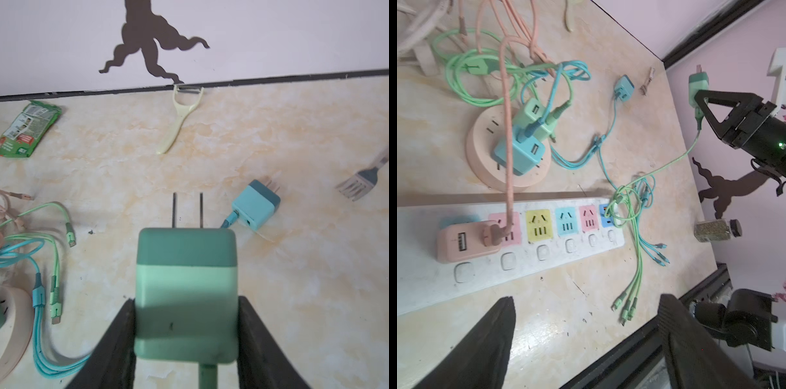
- What's the spacing between the jaw tips and the free power strip at x=411, y=279?
Options: 269 mm | 455 mm | 160 mm
- 160 mm
